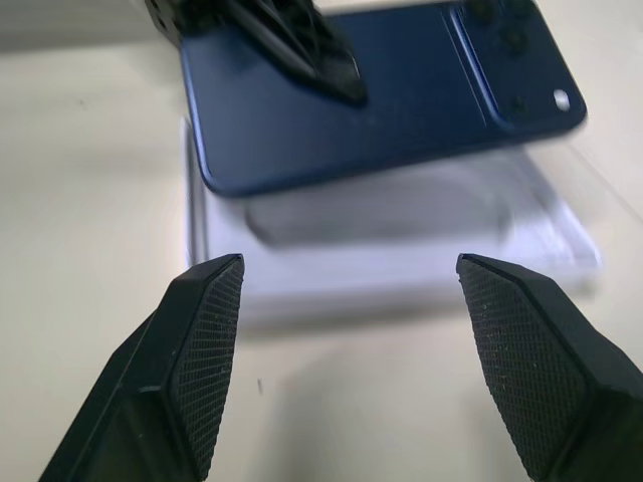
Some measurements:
- Where along the depth axis is point column 272, row 93, counting from the camera in millimetres? No need to be exact. Format: JSON
- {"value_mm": 153}
- Tell me how far into the scene point column 308, row 130 sits, measured from the camera. (Unit: millimetres) No need to be exact. Format: JSON
- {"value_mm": 148}
- Range to point column 291, row 32 in millimetres? No need to be exact. Format: JSON
- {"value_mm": 148}
- camera to point column 273, row 20 distance pls
(Unit: millimetres) No need to be exact. Format: JSON
- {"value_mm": 147}
- How far is point column 338, row 393 to point column 291, row 32 in millimetres? No need to be exact. Format: JSON
- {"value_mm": 135}
- How far off is point column 418, row 150 from whoever took this picture in millimetres? No need to be exact. Format: JSON
- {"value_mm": 149}
